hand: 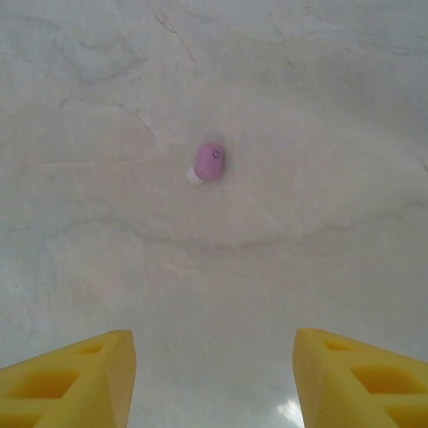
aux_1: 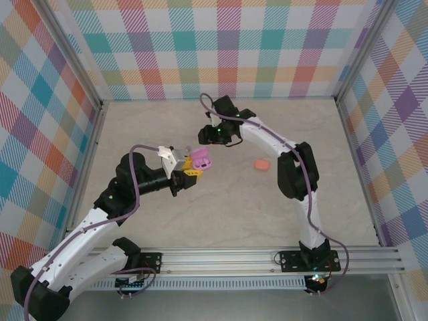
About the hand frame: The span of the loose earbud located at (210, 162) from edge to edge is 0.7 inches.
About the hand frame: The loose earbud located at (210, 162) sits 8.0 inches from the camera.
